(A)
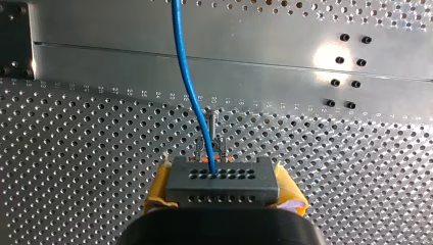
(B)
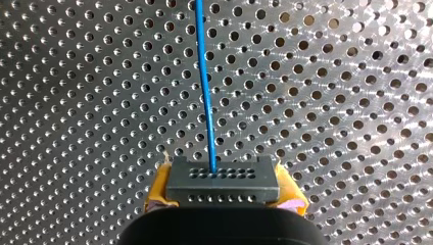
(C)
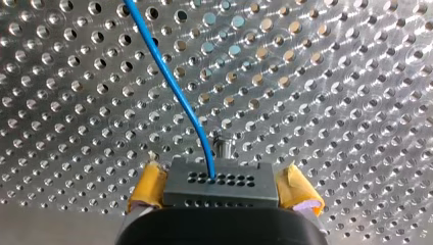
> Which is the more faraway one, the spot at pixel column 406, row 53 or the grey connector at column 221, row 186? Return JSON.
{"answer": "spot at pixel column 406, row 53"}
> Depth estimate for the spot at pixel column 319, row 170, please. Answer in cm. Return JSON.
{"answer_cm": 27.4}
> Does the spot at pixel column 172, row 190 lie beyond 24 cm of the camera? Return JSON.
{"answer": false}
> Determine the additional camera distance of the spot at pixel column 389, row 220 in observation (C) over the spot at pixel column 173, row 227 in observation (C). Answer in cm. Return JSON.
{"answer_cm": 21.9}
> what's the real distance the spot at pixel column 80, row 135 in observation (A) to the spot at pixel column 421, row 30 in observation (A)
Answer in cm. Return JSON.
{"answer_cm": 49.9}
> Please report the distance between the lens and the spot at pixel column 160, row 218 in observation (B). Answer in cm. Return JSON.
{"answer_cm": 8.1}
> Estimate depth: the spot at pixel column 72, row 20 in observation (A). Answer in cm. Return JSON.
{"answer_cm": 40.5}
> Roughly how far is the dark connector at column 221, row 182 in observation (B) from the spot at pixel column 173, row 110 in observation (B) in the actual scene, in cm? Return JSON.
{"answer_cm": 20.0}
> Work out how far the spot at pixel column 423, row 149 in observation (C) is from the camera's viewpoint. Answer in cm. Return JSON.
{"answer_cm": 25.9}
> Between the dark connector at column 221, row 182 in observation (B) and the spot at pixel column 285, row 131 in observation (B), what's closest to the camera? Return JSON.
{"answer": "dark connector at column 221, row 182 in observation (B)"}
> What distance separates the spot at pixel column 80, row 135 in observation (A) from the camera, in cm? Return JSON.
{"answer_cm": 45.4}
